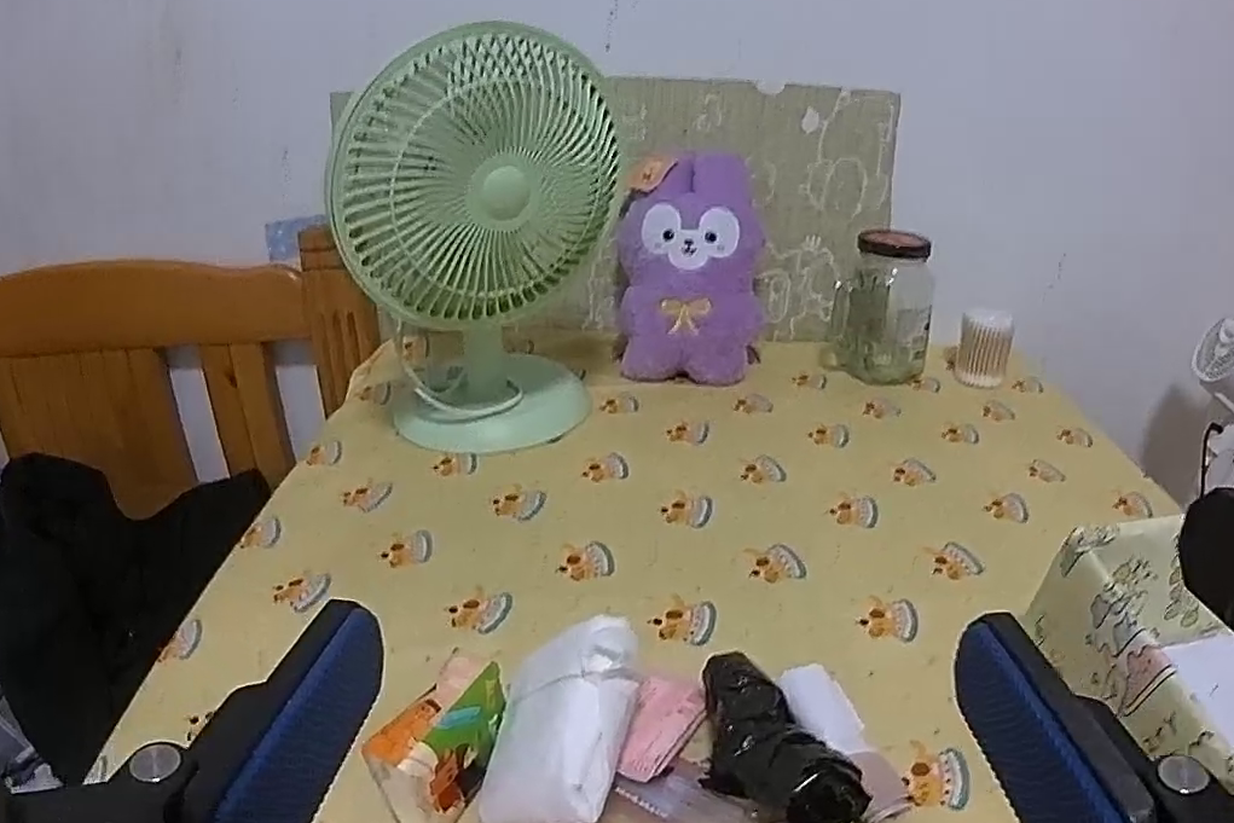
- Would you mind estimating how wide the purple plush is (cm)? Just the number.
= 12.5
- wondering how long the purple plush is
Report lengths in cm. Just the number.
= 22.5
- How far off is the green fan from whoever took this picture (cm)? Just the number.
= 45.5
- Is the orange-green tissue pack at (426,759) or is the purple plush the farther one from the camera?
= purple plush
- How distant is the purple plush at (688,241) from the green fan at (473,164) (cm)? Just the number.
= 26.9
